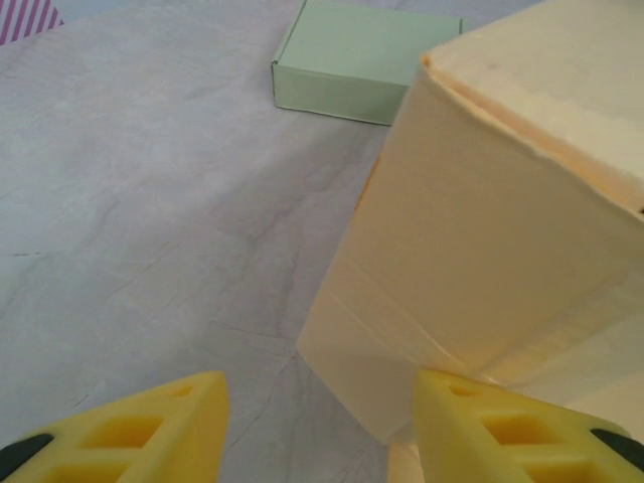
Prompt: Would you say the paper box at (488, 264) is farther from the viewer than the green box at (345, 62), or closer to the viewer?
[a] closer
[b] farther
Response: [a]

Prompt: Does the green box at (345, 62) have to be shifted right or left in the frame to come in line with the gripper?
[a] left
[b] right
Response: [a]

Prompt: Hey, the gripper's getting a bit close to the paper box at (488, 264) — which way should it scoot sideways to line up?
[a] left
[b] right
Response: [b]

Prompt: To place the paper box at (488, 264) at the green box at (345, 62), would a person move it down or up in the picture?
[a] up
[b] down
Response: [a]

